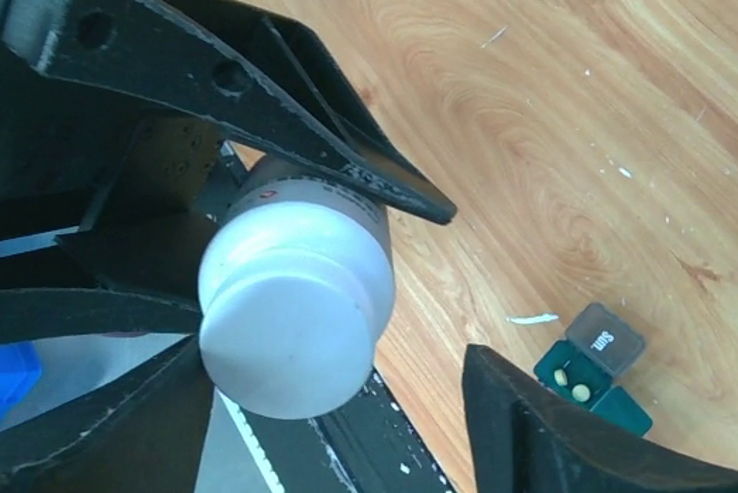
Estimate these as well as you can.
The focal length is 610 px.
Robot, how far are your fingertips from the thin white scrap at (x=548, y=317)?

about 10 inches

